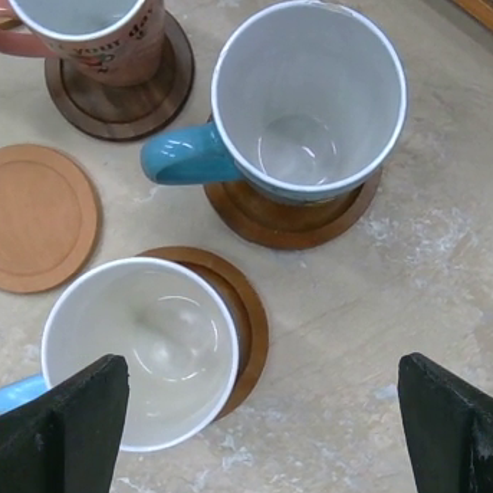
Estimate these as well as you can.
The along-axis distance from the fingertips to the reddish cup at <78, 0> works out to 23.9 centimeters.
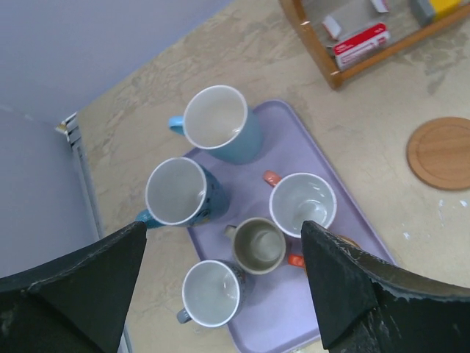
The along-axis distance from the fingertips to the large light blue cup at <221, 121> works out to 24.3 centimeters.
